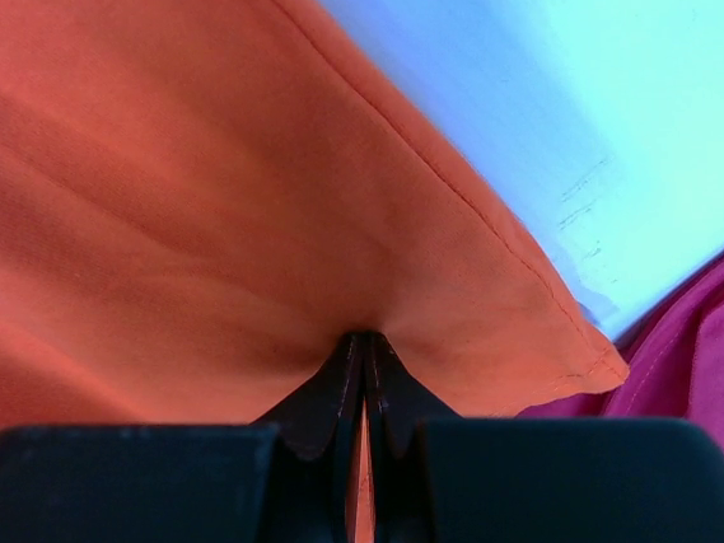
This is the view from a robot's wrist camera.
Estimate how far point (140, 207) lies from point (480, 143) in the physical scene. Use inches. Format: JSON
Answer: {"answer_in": 2.9}
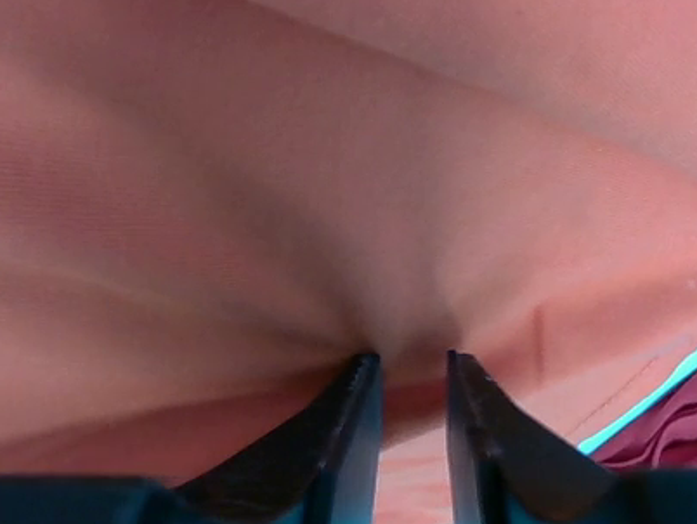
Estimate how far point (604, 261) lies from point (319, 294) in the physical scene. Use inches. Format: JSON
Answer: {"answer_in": 2.5}
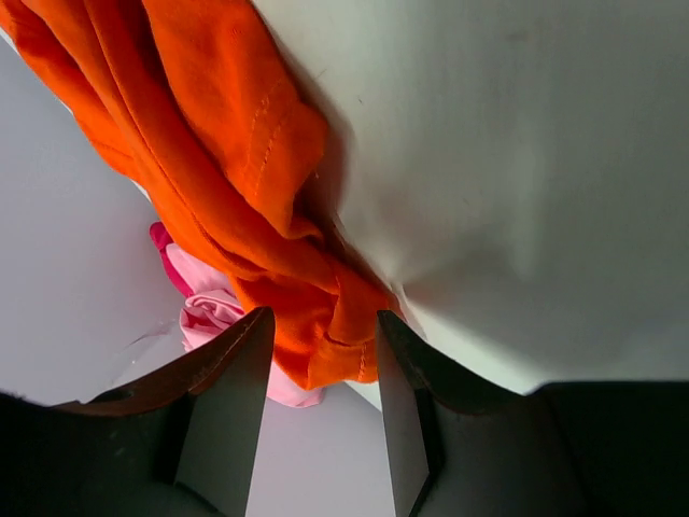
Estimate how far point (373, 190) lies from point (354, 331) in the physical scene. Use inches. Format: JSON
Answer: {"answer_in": 2.4}
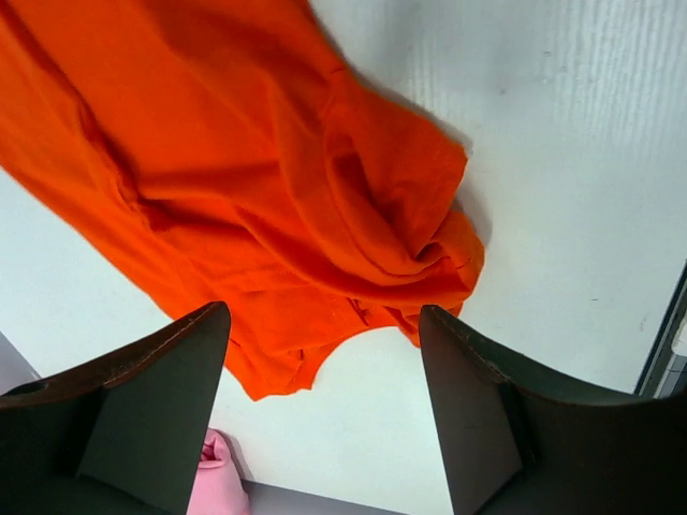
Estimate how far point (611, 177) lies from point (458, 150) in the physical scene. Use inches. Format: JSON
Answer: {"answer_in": 3.3}
